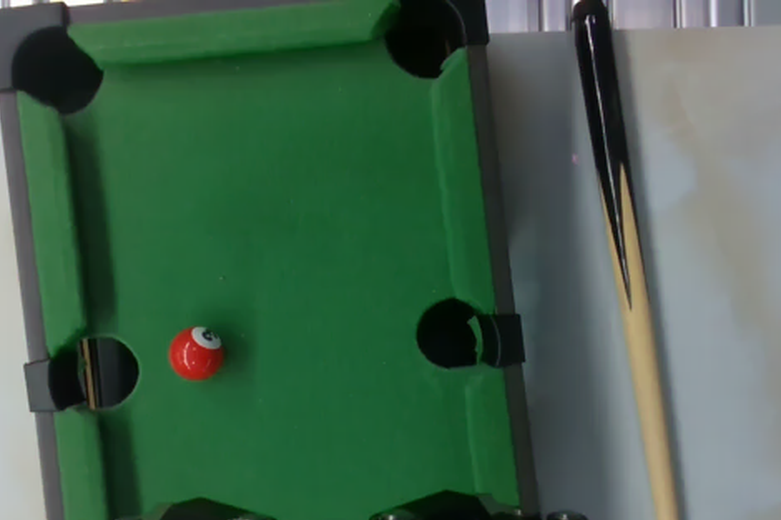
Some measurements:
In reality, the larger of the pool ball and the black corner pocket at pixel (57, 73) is the black corner pocket.
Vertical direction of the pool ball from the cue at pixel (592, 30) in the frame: down
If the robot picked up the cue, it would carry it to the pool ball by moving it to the left in the frame.
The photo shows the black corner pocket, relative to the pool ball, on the left.
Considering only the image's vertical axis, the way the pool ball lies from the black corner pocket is down.
